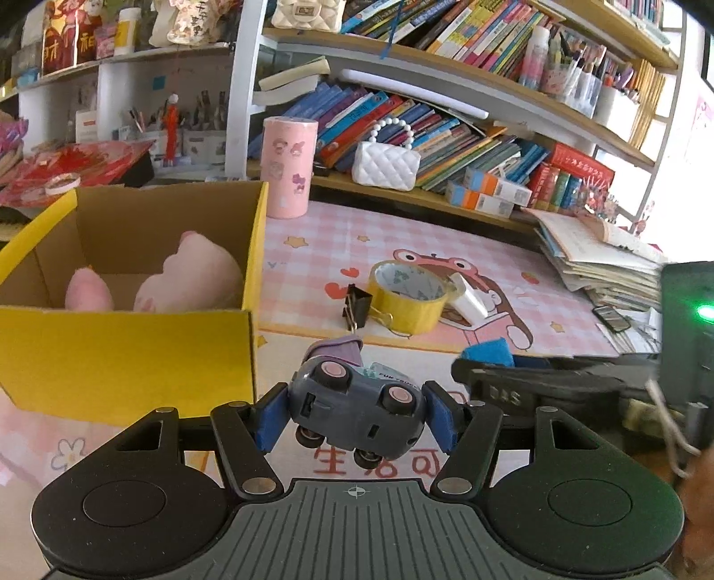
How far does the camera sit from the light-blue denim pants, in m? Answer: not in frame
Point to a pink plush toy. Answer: (192, 277)
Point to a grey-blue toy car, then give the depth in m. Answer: (348, 399), 0.13 m
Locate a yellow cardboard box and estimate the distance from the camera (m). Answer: (134, 353), 0.16 m
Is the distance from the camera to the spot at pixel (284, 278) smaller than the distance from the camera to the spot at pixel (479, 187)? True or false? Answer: true
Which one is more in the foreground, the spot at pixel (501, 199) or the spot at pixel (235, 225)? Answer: the spot at pixel (235, 225)
